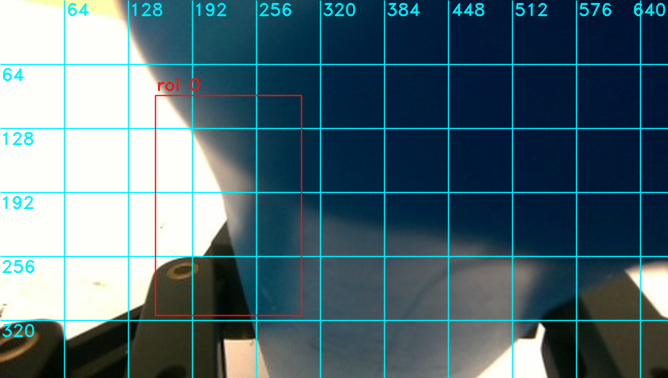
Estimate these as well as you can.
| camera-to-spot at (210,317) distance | 62 mm. |
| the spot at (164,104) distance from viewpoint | 251 mm. |
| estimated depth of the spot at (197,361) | 53 mm. |
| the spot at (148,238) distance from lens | 182 mm. |
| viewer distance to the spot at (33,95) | 251 mm. |
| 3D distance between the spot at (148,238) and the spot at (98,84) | 158 mm. |
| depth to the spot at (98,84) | 263 mm. |
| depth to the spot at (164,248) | 180 mm. |
